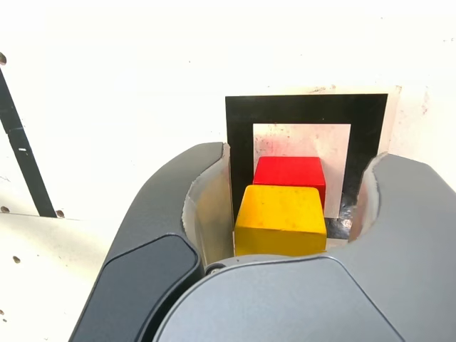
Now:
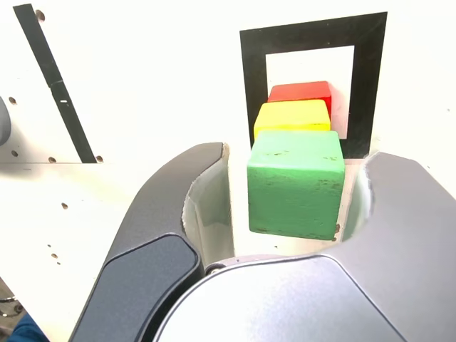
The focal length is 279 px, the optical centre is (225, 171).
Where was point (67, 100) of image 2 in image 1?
[26, 148]
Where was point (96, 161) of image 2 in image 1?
[56, 215]
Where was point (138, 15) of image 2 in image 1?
[112, 69]
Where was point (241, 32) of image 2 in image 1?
[226, 98]
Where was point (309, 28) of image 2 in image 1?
[302, 101]
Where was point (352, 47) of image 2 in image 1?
[348, 125]
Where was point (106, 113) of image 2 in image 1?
[70, 167]
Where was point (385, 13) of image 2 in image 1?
[385, 94]
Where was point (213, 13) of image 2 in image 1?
[196, 75]
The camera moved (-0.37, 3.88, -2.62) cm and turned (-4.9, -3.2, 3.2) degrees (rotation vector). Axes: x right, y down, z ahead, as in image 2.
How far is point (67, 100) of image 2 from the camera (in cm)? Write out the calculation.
Match in image 1: (26, 148)
Lens distortion: small
With the camera's turn undone = (26, 148) rotated by (4.9, 3.2, -3.2) degrees = (45, 136)
Disparity in y = 136 - 100 = 36 px
Pixels from centre = 136 - 171 = -35 px
Depth = (focal length * move down - pixels from centre * move ahead) / disparity = (279 * 3.88 - (-35) * (-2.62)) / 36 = (1082.52 - 91.7) / 36 = 990.82 / 36 = 27.5 cm
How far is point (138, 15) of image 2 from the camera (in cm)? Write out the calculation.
Match in image 1: (112, 69)
Lens distortion: small
With the camera's turn undone = (112, 69) rotated by (4.9, 3.2, -3.2) degrees = (120, 50)
Disparity in y = 50 - 15 = 35 px
Pixels from centre = 50 - 171 = -121 px
Depth = (focal length * move down - pixels from centre * move ahead) / disparity = (279 * 3.88 - (-121) * (-2.62)) / 35 = (1082.52 - 317.02) / 35 = 765.5 / 35 = 21.9 cm
